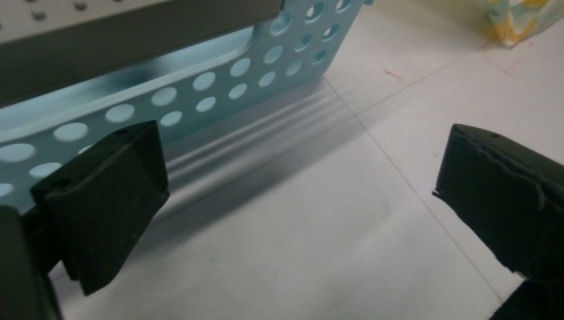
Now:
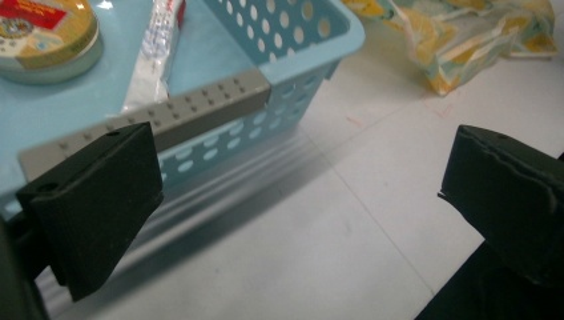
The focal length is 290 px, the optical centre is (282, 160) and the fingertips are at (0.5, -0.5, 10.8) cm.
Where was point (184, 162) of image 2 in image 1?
[168, 111]
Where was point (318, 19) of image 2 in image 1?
out of view
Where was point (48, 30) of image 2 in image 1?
out of view
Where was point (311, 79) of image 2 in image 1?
[347, 1]
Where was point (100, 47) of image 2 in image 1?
out of view
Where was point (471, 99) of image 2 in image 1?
[547, 52]
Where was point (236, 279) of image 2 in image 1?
[238, 270]
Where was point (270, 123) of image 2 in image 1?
[288, 67]
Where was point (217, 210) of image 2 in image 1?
[217, 179]
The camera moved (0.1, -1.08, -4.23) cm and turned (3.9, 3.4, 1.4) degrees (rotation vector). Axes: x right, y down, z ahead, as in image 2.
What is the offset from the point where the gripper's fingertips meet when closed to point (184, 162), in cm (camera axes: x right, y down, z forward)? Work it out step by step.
In image 1: (168, 111)
Lens distortion: small
With the camera's turn undone = (168, 111) rotated by (-3.9, -3.4, -1.4) degrees = (148, 133)
Parallax in x = 148 − 184 = -36 px
Pixels from centre = 148 − 282 = -134 px
Depth = (focal length × move right − pixels from centre × move ahead) / parallax = (290 × 0.1 − (-134) × (-4.23)) / (-36) = (29 − 566.82) / (-36) = -537.82 / (-36) = 14.9 cm
Right of the camera = (x − centre x) × depth / focal length = (184 − 282) × 14.9 / 290 = -5.0 cm
Down from the camera = (y − centre y) × depth / focal length = (162 − 160) × 14.9 / 290 = 0.1 cm
Offset = (right, down, depth) − fingertips = (-5.0, 0.1, 14.9) − (0.5, -0.5, 10.8) = (-5.5, 0.6, 4.1) cm
Between the fingers? no
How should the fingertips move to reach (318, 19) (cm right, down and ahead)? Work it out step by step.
In image 1: out of view, so can't triangulate
Depth ≈ 15.4 cm
Right of the camera = (x − centre x) × depth / focal length = (318 − 282) × 15.4 / 290 = 1.9 cm
Down from the camera = (y − centre y) × depth / focal length = (19 − 160) × 15.4 / 290 = -7.5 cm
Offset = (right, down, depth) − fingertips = (1.9, -7.5, 15.4) − (0.5, -0.5, 10.8) = (1.4, -7.0, 4.6) cm
Between the fingers? no
